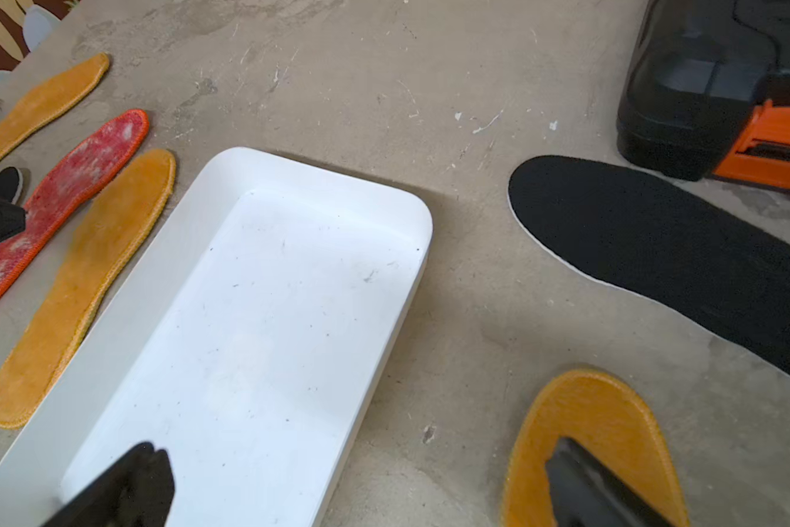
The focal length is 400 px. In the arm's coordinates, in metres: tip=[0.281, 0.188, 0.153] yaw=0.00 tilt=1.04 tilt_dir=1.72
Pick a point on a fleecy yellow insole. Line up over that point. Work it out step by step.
Fleecy yellow insole: pixel (124, 212)
Going straight down, the gripper lands at: (416, 485)
Offset right in the picture ≈ -0.244 m
Offset up in the picture ≈ 0.198 m
Picture right, in the arm's axes = (cos(yaw), sin(yaw)) = (cos(0.00), sin(0.00)) = (1.000, 0.000)
Picture up, in the arm's axes = (-sin(yaw), cos(yaw)) = (0.000, 1.000)
Move = offset right × picture right + offset up × picture up = -0.244 × (1.000, 0.000) + 0.198 × (0.000, 1.000) = (-0.244, 0.198) m
Goal = tip + move = (0.281, 0.188) + (-0.244, 0.198) = (0.037, 0.386) m
Distance to move = √((-0.244)² + 0.198²) = 0.314 m
Lined up before the move (within 0.02 m)? 0.314 ≥ 0.02, so no
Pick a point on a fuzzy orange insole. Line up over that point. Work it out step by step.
Fuzzy orange insole: pixel (93, 163)
Going straight down, the gripper lands at: (416, 485)
Offset right in the picture ≈ -0.304 m
Offset up in the picture ≈ 0.263 m
Picture right, in the arm's axes = (cos(yaw), sin(yaw)) = (cos(0.00), sin(0.00)) = (1.000, 0.000)
Picture up, in the arm's axes = (-sin(yaw), cos(yaw)) = (0.000, 1.000)
Move = offset right × picture right + offset up × picture up = -0.304 × (1.000, 0.000) + 0.263 × (0.000, 1.000) = (-0.304, 0.263) m
Goal = tip + move = (0.281, 0.188) + (-0.304, 0.263) = (-0.023, 0.451) m
Distance to move = √((-0.304)² + 0.263²) = 0.402 m
Lined up before the move (within 0.02 m)? 0.402 ≥ 0.02, so no
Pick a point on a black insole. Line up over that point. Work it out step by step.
Black insole: pixel (614, 219)
Going straight down, the gripper lands at: (416, 485)
Offset right in the picture ≈ 0.135 m
Offset up in the picture ≈ 0.134 m
Picture right, in the arm's axes = (cos(yaw), sin(yaw)) = (cos(0.00), sin(0.00)) = (1.000, 0.000)
Picture up, in the arm's axes = (-sin(yaw), cos(yaw)) = (0.000, 1.000)
Move = offset right × picture right + offset up × picture up = 0.135 × (1.000, 0.000) + 0.134 × (0.000, 1.000) = (0.135, 0.134) m
Goal = tip + move = (0.281, 0.188) + (0.135, 0.134) = (0.416, 0.322) m
Distance to move = √(0.135² + 0.134²) = 0.190 m
Lined up before the move (within 0.02 m)? 0.190 ≥ 0.02, so no
